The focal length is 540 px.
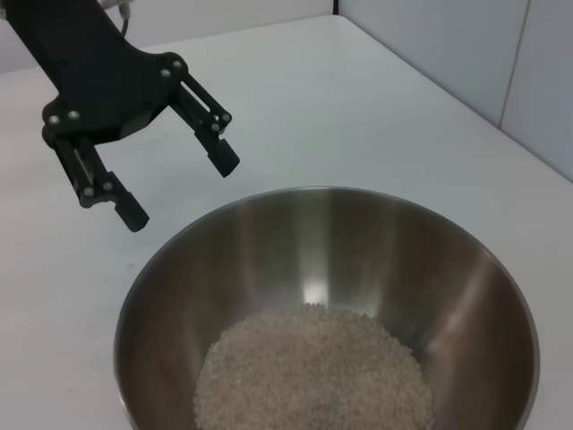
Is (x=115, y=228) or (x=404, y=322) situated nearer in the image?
(x=404, y=322)

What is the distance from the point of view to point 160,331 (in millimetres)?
331

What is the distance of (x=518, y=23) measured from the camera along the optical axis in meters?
0.519

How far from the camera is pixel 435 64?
664 millimetres

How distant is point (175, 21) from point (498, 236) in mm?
544

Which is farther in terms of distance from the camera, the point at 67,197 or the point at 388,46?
the point at 388,46

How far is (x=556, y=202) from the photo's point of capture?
0.498m

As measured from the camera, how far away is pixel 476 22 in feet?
1.870

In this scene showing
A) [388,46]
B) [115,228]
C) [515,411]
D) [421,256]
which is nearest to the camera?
[515,411]

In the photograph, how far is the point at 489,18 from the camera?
55.1 centimetres

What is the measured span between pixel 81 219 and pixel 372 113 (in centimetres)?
33.9

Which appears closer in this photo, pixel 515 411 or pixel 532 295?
pixel 515 411

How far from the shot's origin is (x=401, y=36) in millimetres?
714

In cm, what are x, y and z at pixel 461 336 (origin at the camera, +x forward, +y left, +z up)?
(33.9, -10.5, -7.5)

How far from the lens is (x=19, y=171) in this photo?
55.5 centimetres

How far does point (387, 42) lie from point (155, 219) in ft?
1.455

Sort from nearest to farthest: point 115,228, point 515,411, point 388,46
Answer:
point 515,411 < point 115,228 < point 388,46

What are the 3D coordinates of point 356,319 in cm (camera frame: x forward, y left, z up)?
(38.9, -4.6, -7.4)

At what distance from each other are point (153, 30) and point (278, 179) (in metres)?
0.373

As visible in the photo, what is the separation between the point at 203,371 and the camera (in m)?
0.360

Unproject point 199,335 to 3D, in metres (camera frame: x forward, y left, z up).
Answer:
(0.363, 0.062, -0.080)

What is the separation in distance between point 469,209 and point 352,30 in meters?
0.431

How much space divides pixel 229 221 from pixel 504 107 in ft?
1.161
